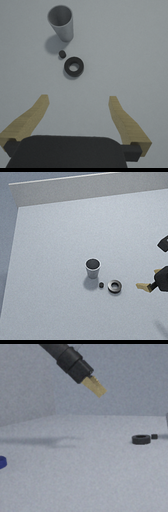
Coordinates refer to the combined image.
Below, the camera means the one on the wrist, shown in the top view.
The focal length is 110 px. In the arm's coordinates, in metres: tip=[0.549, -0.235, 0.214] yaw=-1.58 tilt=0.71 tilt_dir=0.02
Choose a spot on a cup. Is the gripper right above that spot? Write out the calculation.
Cup: pixel (61, 19)
Spot straight below the gripper: (84, 102)
Error right in the image: about -0.071 m
Error up in the image: about 0.237 m
Image right, in the arm's axes = (cos(yaw), sin(yaw)) = (cos(-1.58), sin(-1.58)) = (-0.009, -1.000)
Image up, in the arm's axes = (-sin(yaw), cos(yaw)) = (1.000, -0.009)
Move = error right * image right + error up * image up = -0.071 * (-0.009, -1.000) + 0.237 * (1.000, -0.009) = (0.238, 0.069) m
New position = tip + move = (0.549, -0.235) + (0.238, 0.069) = (0.787, -0.166) m
Distance to move = sqrt(0.238^2 + 0.069^2) = 0.248 m
Lined up (within 0.02 m)? 0.248 >= 0.02, so no
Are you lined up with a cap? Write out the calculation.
Cap: pixel (62, 54)
Spot straight below the gripper: (84, 102)
Error right in the image: about -0.068 m
Error up in the image: about 0.140 m
Image right, in the arm's axes = (cos(yaw), sin(yaw)) = (cos(-1.58), sin(-1.58)) = (-0.009, -1.000)
Image up, in the arm's axes = (-sin(yaw), cos(yaw)) = (1.000, -0.009)
Move = error right * image right + error up * image up = -0.068 * (-0.009, -1.000) + 0.140 * (1.000, -0.009) = (0.141, 0.067) m
New position = tip + move = (0.549, -0.235) + (0.141, 0.067) = (0.690, -0.168) m
Distance to move = sqrt(0.141^2 + 0.067^2) = 0.156 m
Lined up (within 0.02 m)? 0.156 >= 0.02, so no
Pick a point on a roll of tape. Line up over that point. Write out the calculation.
Roll of tape: pixel (71, 62)
Spot straight below the gripper: (84, 102)
Error right in the image: about -0.040 m
Error up in the image: about 0.116 m
Image right, in the arm's axes = (cos(yaw), sin(yaw)) = (cos(-1.58), sin(-1.58)) = (-0.009, -1.000)
Image up, in the arm's axes = (-sin(yaw), cos(yaw)) = (1.000, -0.009)
Move = error right * image right + error up * image up = -0.040 * (-0.009, -1.000) + 0.116 * (1.000, -0.009) = (0.116, 0.039) m
New position = tip + move = (0.549, -0.235) + (0.116, 0.039) = (0.665, -0.196) m
Distance to move = sqrt(0.116^2 + 0.039^2) = 0.122 m
Lined up before the move (within 0.02 m)? 0.122 >= 0.02, so no
